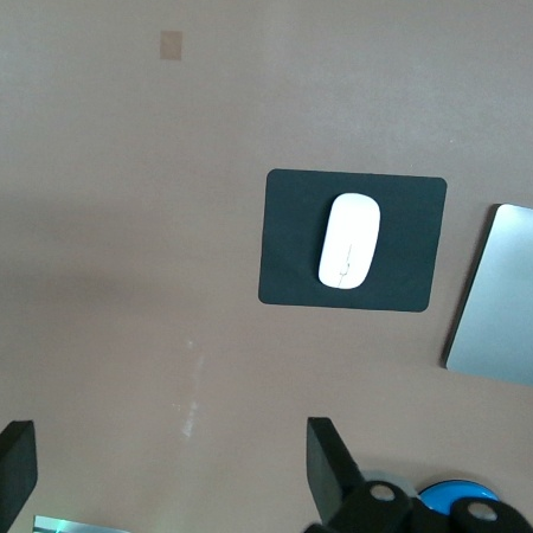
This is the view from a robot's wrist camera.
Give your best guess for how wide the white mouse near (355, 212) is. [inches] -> 2.3 inches wide.
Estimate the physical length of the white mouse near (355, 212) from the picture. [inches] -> Best guess, 4.4 inches.
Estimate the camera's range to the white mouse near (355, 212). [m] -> About 0.527 metres.
